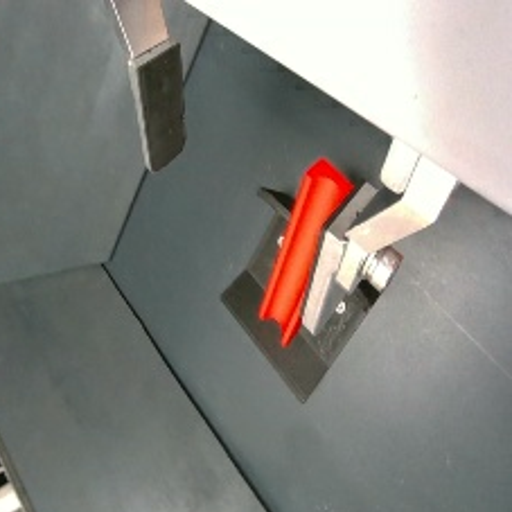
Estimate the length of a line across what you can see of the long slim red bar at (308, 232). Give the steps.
Real span ≈ 14.2 cm
Endpoints: (275, 318), (333, 168)
Apparent span = sqrt((333 - 275)^2 + (318 - 168)^2) = 161 px
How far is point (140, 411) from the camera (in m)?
0.45
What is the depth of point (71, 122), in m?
0.43
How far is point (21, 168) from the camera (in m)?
0.44
